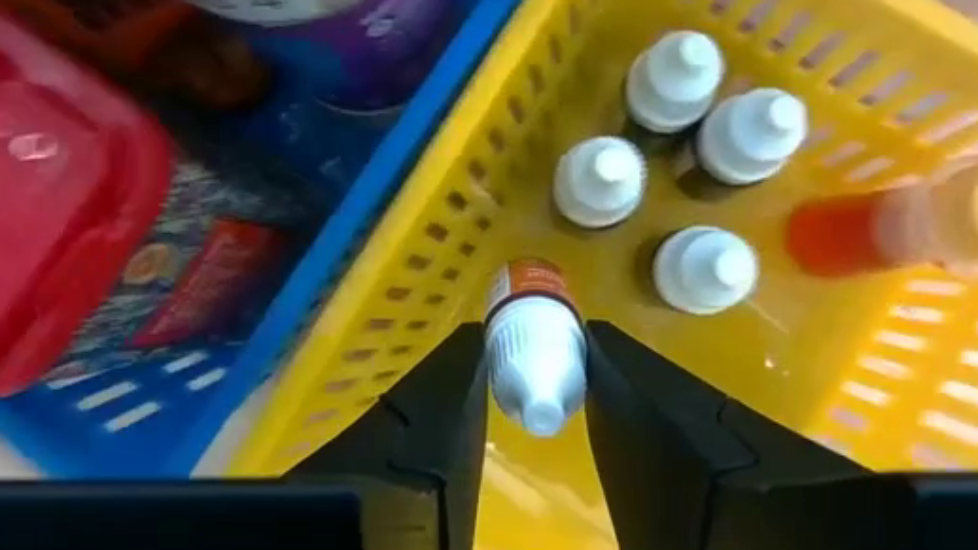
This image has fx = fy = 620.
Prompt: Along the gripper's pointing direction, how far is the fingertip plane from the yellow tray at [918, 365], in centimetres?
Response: Close to 1.5 cm.

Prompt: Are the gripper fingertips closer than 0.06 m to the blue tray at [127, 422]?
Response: No.

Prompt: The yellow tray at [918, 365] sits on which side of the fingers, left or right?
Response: Hmm, right.

